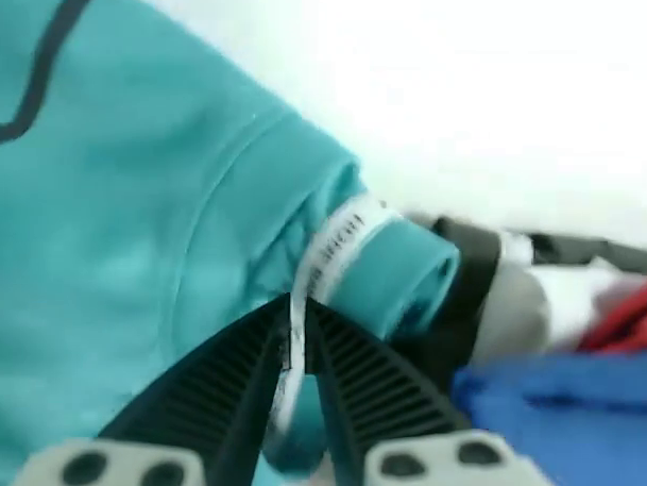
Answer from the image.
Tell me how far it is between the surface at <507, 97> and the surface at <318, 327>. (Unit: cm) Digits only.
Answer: 8.6
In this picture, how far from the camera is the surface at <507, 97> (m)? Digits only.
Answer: 0.139
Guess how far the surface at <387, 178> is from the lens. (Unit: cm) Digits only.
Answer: 14.0
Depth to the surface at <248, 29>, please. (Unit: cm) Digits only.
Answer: 12.7
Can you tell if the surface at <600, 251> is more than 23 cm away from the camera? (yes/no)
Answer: No
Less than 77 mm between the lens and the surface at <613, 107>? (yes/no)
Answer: No
